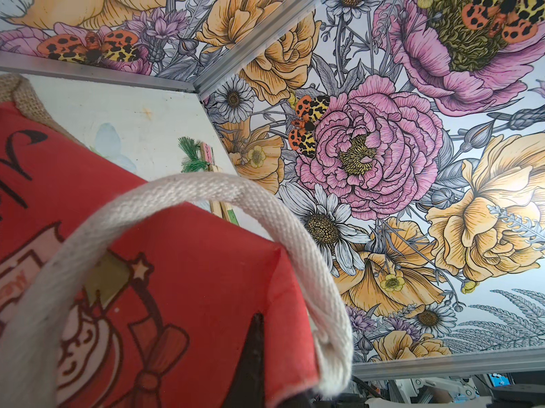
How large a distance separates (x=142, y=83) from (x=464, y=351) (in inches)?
43.80

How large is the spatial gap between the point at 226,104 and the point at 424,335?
91.4 cm

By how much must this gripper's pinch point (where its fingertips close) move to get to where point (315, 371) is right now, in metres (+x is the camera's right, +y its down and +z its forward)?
(0.014, -0.004, -0.030)

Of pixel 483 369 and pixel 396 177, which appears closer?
pixel 396 177

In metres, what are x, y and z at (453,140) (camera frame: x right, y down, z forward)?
(0.430, -0.143, 0.549)

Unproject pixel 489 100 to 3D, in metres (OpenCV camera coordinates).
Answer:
(0.475, -0.213, 0.506)

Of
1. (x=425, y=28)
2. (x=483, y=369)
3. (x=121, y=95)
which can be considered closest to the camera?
(x=121, y=95)

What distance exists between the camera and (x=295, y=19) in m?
0.549

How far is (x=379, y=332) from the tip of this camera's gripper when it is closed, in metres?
0.858

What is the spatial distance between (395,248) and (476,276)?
0.690ft

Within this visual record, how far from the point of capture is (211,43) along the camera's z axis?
51.6cm

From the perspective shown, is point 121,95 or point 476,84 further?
point 476,84

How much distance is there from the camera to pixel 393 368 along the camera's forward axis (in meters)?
0.806

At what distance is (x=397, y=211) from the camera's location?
64.2 centimetres

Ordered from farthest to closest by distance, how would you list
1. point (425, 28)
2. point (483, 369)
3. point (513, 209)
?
point (483, 369), point (513, 209), point (425, 28)

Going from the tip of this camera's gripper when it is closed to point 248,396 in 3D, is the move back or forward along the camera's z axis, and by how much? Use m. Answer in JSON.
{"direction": "back", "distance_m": 0.036}

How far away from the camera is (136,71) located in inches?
18.29

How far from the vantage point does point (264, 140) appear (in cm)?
68.2

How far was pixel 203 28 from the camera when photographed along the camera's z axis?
1.483ft

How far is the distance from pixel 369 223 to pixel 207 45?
1.988 ft

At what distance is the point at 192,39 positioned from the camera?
1.533 feet

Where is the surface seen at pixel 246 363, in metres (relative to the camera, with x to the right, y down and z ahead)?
(-0.008, 0.045, 0.070)

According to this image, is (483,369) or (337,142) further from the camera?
(483,369)

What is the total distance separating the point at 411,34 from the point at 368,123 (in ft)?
0.631

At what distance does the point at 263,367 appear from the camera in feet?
0.233

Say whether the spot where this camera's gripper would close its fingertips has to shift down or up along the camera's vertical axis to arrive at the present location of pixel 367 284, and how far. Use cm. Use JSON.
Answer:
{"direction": "down", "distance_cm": 19.2}

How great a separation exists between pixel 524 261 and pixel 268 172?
69.6 cm
